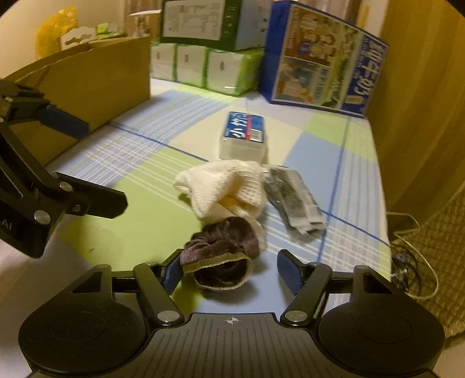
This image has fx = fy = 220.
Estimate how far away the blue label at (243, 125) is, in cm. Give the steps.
Physical size ≈ 4.8 cm
Opposite edges: (226, 123), (263, 129)
Size in the image = √((263 - 226)² + (129 - 123)²) = 37 px
Distance from the camera = focal length · physical size / size in the image = 220 · 4.8 / 37 = 28.5 cm
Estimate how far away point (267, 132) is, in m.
0.328
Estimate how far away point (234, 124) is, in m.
0.268
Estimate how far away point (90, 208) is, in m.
0.100
